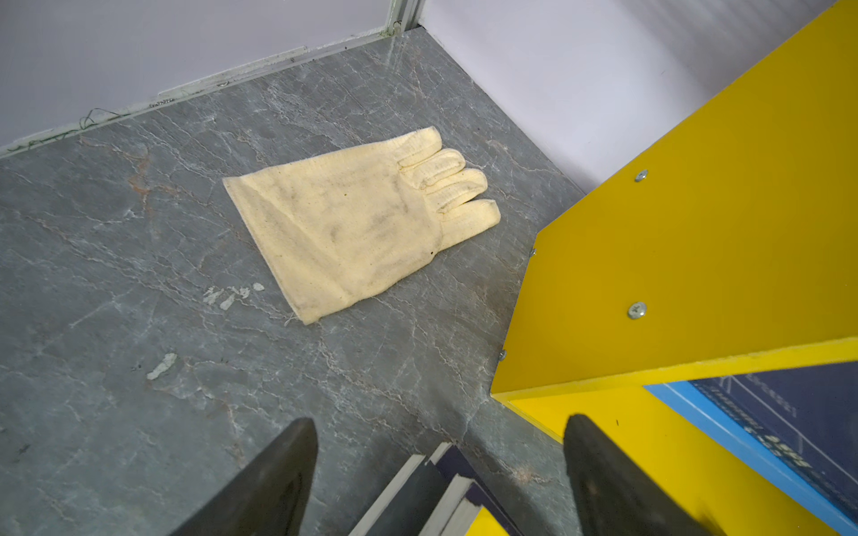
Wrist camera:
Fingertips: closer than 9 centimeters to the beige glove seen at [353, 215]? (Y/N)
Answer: N
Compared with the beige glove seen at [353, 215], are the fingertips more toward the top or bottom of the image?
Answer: bottom
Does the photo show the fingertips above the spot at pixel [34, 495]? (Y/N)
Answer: Y
